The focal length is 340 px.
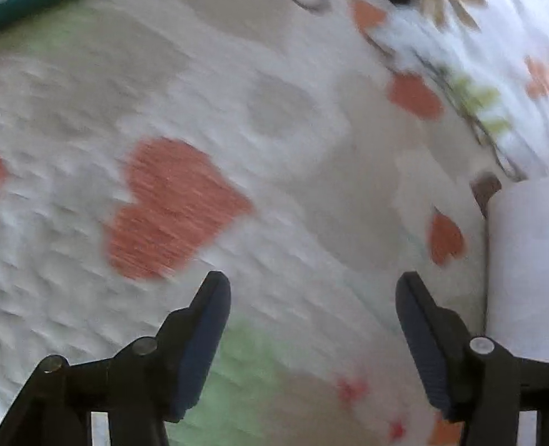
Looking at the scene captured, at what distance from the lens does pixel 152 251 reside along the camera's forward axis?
7.00 inches

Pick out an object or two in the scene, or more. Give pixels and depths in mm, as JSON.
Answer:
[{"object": "white floral sheet", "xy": [540, 11], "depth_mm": 278}]

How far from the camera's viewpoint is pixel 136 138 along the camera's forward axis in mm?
194

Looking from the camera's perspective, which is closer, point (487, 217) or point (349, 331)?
point (349, 331)

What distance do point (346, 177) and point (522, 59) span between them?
1.022 ft

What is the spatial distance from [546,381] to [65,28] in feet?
1.027

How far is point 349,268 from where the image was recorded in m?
0.237

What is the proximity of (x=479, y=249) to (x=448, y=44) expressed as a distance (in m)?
0.263

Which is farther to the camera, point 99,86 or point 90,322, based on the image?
point 99,86

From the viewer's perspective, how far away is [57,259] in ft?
0.500

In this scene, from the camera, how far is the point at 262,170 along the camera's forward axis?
22.8cm

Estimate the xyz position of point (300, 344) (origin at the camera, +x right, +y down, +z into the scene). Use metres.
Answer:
(0.014, 0.073, 0.196)

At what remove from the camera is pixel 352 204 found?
260 mm

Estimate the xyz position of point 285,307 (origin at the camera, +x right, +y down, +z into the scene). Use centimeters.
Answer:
(0.6, 5.1, 20.2)

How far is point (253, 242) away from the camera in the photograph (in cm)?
20.6

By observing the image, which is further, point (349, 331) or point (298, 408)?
point (349, 331)

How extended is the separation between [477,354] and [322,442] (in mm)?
148

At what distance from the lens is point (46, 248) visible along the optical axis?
151mm
